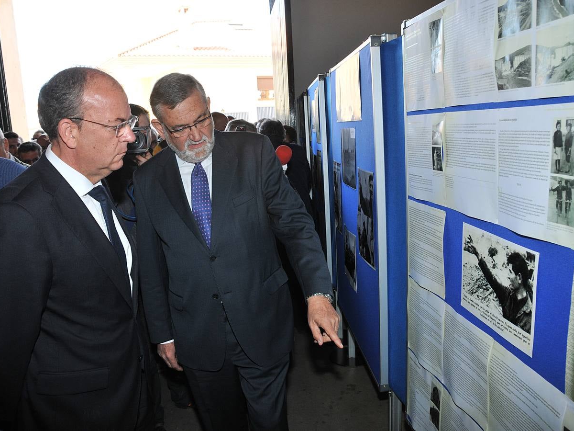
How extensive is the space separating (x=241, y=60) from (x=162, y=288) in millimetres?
22423

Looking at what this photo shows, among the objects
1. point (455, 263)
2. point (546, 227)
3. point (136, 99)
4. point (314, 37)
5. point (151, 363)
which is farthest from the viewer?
point (136, 99)

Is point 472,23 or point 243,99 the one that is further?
point 243,99

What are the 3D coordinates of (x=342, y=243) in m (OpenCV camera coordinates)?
(0.39, 0.19, 3.02)

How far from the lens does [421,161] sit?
1603 mm

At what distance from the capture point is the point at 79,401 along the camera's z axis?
1425 millimetres

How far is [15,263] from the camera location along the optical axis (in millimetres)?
1216

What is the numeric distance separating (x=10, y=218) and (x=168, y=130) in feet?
2.68

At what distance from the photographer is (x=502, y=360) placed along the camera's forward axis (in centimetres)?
121

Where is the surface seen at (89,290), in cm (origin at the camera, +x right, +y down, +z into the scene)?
(-65, 25, 138)

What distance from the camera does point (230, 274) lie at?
1.82m

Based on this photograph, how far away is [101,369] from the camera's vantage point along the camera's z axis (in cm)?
143

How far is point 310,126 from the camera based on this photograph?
5.18 m

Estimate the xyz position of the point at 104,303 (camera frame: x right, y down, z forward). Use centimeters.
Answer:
(-62, 30, 142)

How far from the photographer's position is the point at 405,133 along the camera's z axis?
5.67 feet

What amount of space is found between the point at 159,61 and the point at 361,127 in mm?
21503

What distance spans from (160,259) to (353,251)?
46.9 inches

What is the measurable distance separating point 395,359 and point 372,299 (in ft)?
1.01

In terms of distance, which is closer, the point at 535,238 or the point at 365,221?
the point at 535,238

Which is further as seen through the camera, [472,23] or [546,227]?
[472,23]

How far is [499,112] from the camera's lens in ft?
3.61

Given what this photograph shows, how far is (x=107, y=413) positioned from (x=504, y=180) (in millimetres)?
1471

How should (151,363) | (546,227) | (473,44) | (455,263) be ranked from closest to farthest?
(546,227)
(473,44)
(455,263)
(151,363)
